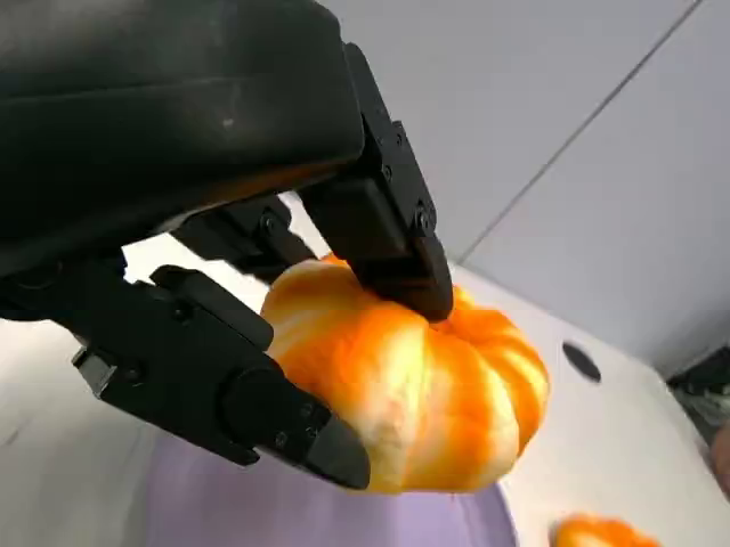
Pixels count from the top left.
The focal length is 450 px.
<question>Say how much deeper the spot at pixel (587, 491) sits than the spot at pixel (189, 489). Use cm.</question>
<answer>14.3 cm.</answer>
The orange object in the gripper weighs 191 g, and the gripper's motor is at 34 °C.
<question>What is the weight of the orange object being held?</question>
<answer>191 g</answer>
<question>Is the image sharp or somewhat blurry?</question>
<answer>Somewhat blurry</answer>
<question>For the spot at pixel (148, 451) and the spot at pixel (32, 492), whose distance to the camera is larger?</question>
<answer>The spot at pixel (148, 451).</answer>
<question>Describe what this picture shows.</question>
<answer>A black robotic gripper holds a puffy orange and cream object, like a soft toy pumpkin or bread, above a purple dish on a white table.</answer>
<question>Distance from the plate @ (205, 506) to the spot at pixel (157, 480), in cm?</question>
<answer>2.4 cm.</answer>
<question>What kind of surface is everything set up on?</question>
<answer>A white tabletop</answer>
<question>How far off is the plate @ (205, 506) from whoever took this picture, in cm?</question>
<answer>19.1 cm.</answer>
